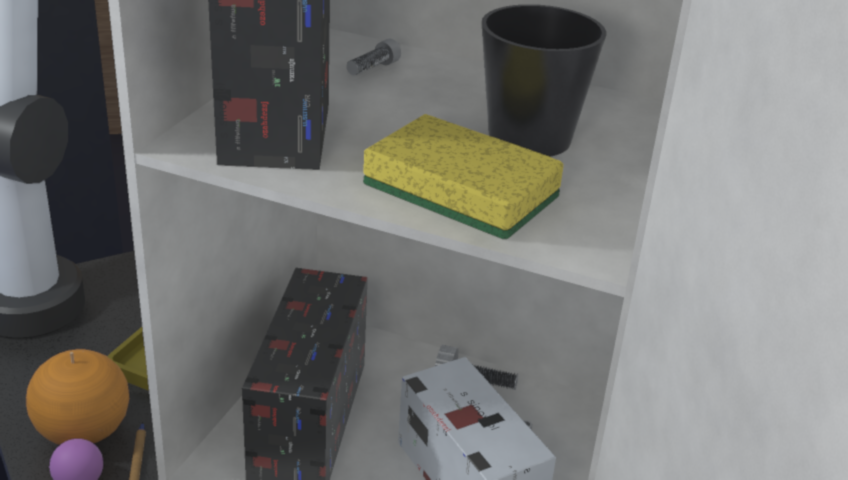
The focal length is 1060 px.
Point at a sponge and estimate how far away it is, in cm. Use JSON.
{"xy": [463, 175], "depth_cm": 63.2}
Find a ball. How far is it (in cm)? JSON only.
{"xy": [76, 461], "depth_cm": 81.6}
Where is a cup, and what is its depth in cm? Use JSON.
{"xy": [538, 78], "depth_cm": 67.0}
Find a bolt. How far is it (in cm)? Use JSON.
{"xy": [375, 58], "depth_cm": 80.6}
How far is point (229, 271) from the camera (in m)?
0.850
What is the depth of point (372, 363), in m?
0.981
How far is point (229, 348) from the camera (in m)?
0.885
